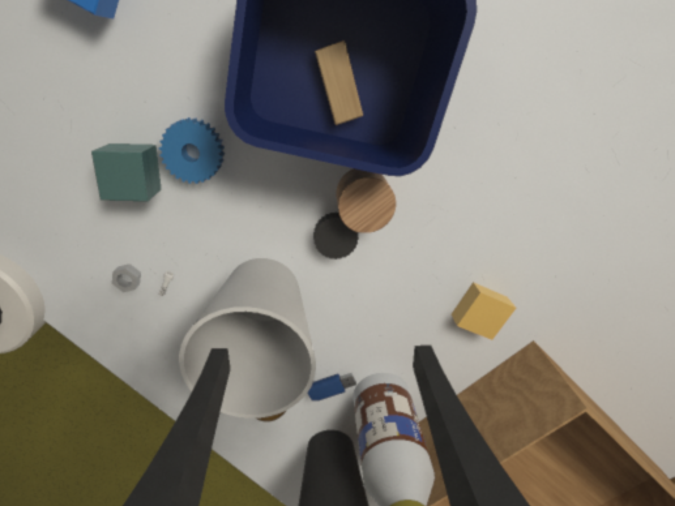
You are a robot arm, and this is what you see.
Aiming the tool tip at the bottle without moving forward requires 2.2 inches right and 5.8 inches down.
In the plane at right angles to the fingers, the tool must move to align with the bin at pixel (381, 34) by 1.6 inches right and 4.8 inches up.
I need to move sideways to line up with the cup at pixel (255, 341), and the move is 2.0 inches left.
